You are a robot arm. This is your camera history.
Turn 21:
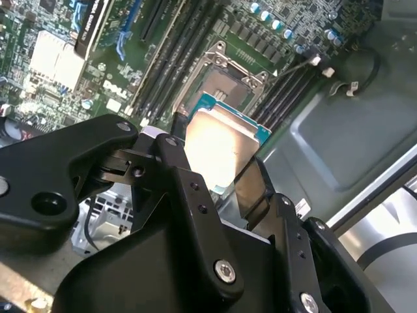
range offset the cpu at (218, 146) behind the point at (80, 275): 3.5 inches
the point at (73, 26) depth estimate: 9.6 inches
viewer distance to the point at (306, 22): 9.9 inches
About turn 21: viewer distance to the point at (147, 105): 11.2 inches
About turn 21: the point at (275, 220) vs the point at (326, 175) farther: the point at (326, 175)
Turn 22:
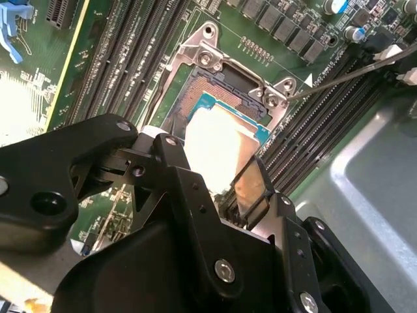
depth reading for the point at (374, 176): 6.1 inches
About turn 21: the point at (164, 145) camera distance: 4.3 inches
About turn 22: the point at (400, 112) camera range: 6.2 inches
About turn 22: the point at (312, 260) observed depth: 3.4 inches
